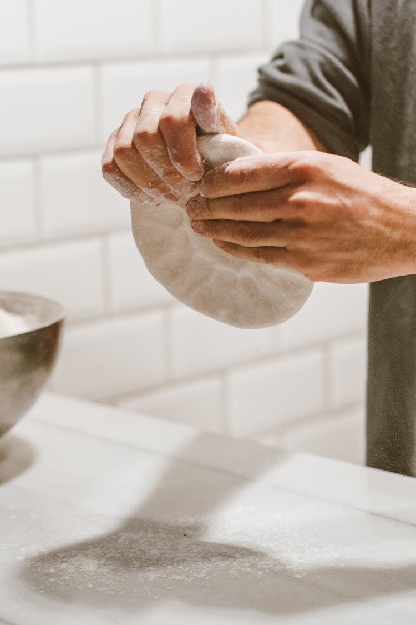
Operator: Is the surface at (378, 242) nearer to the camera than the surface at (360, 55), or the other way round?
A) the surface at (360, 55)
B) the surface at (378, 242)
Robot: B) the surface at (378, 242)
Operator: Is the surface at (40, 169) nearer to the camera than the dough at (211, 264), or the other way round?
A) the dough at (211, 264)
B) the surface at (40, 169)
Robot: A) the dough at (211, 264)
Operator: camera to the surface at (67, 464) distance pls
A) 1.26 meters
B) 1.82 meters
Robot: A) 1.26 meters
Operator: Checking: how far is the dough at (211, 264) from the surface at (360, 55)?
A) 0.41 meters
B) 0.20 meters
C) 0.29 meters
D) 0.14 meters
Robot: A) 0.41 meters
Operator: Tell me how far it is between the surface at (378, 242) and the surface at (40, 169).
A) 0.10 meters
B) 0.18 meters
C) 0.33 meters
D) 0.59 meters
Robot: D) 0.59 meters
